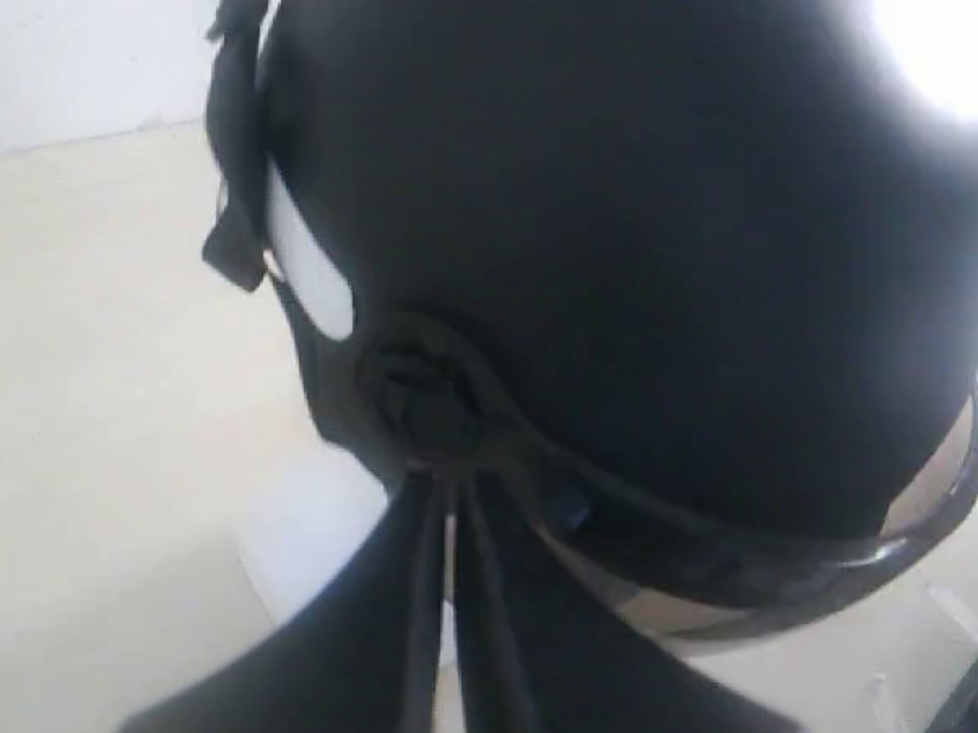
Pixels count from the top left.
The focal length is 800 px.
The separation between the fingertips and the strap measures 14 centimeters.
